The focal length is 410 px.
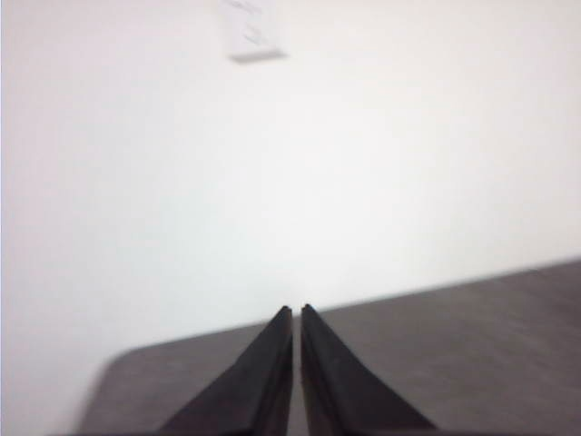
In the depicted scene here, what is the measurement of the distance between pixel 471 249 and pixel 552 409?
35.3 centimetres

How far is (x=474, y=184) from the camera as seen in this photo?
0.782m

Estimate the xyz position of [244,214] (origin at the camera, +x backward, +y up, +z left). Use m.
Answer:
(-0.722, 0.007, 0.092)

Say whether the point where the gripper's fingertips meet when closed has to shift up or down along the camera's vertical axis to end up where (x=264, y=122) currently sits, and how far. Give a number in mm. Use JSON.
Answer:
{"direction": "up", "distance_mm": 192}

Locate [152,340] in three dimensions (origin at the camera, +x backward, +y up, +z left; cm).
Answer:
(-74.9, -22.0, 26.1)

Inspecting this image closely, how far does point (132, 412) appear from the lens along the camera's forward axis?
599 millimetres

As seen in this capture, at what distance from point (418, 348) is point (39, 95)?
703mm

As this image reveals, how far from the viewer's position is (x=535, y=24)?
73.1 cm

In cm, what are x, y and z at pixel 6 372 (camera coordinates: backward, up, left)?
(-71.8, -26.9, 50.7)

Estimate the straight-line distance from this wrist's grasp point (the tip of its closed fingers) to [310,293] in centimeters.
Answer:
66.5

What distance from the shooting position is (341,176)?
0.736 metres

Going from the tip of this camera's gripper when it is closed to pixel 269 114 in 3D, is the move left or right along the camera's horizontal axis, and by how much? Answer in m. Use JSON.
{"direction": "left", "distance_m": 0.048}

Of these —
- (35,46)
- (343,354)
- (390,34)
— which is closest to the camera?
(343,354)

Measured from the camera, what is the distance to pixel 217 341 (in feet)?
2.442

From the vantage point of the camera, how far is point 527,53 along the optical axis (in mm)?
741

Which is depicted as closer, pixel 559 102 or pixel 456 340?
pixel 456 340

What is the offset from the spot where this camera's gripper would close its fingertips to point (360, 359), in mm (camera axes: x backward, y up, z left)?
(-522, -190, -98)

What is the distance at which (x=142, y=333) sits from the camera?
74.3cm

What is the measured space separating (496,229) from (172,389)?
0.654 meters

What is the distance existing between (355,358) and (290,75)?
0.650 m

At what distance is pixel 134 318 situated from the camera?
73.4cm

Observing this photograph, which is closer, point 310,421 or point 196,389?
point 310,421

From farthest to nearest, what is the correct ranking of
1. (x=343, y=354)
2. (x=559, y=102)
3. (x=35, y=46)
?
(x=559, y=102) > (x=35, y=46) > (x=343, y=354)

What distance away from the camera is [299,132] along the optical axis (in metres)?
0.707

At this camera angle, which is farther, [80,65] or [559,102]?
[559,102]

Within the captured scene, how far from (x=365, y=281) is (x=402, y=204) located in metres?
0.161

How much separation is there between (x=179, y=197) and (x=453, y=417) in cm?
51.8
